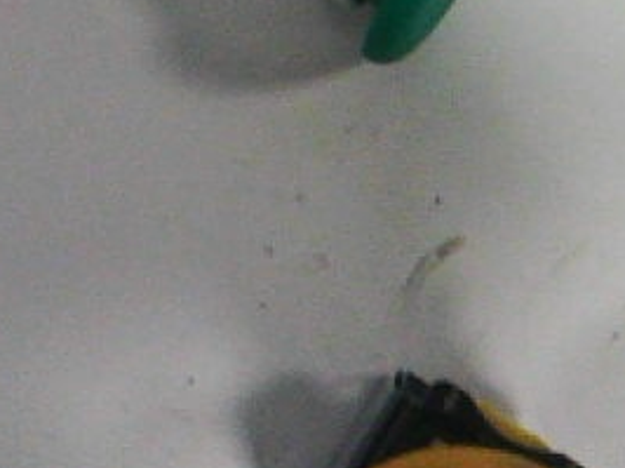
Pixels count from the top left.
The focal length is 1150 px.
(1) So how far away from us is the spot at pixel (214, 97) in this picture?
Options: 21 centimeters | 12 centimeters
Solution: 21 centimeters
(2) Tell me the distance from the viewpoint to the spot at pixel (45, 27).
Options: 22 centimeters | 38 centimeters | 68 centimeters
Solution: 22 centimeters
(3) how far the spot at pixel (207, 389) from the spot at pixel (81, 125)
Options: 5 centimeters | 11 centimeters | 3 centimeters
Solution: 5 centimeters
